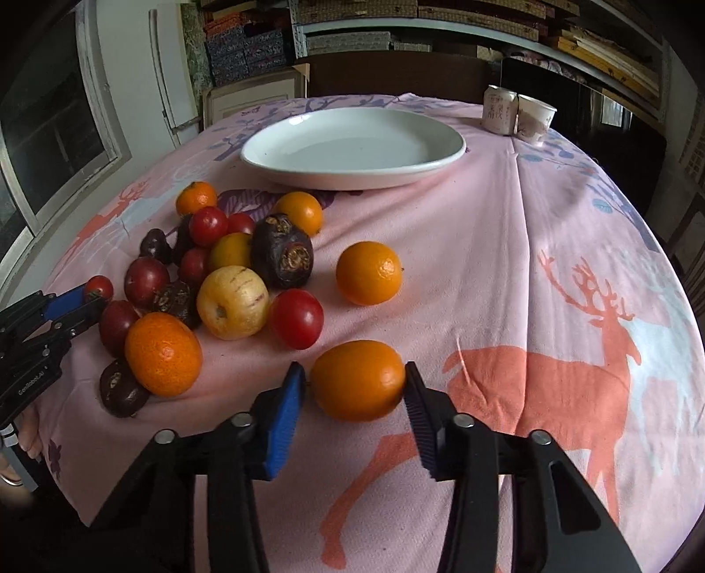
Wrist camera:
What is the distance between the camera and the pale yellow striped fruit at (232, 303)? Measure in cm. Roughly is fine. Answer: Its depth is about 13 centimeters.
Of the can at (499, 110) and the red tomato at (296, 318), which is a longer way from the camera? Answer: The can is further.
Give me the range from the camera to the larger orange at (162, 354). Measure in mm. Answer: The larger orange at (162, 354) sits about 104 millimeters away.
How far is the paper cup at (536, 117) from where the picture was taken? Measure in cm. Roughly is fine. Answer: 30 centimeters.
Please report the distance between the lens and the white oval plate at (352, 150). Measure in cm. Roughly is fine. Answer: Maybe 29 centimeters.
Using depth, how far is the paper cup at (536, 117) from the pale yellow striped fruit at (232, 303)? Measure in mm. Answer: 513 millimeters or so.
